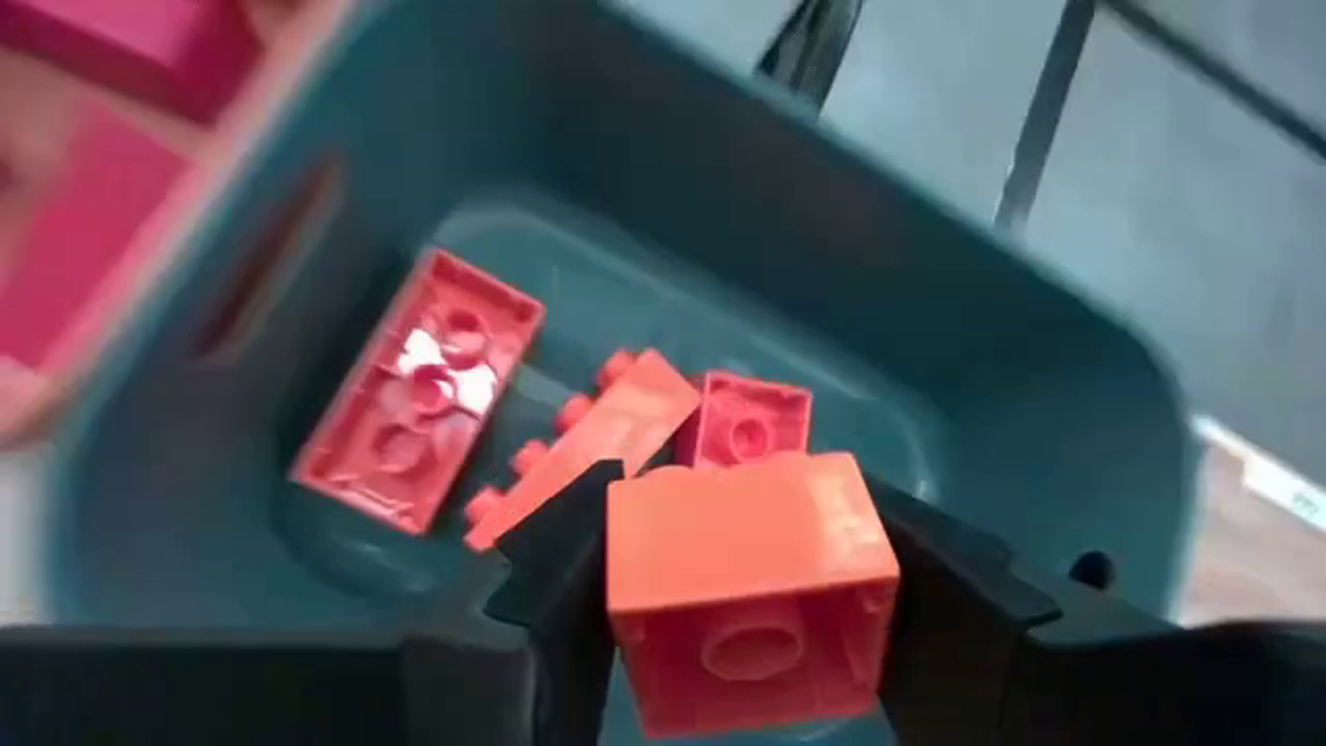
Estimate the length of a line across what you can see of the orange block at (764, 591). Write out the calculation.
Actual size ≈ 3.2 cm
Opposite edges: (608, 610), (898, 575)
Size in the image = √((898 - 608)² + (610 - 575)²) = 292 px
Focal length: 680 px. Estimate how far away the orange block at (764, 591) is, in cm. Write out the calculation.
Depth = focal length × actual size / size in the image = 680 × 3.2 / 292 = 7.5 cm
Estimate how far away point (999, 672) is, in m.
0.062
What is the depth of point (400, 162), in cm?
16.6
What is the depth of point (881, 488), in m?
0.093
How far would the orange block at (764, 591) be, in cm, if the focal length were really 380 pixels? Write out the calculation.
Depth = focal length × actual size / size in the image = 380 × 3.2 / 292 = 4.2 cm
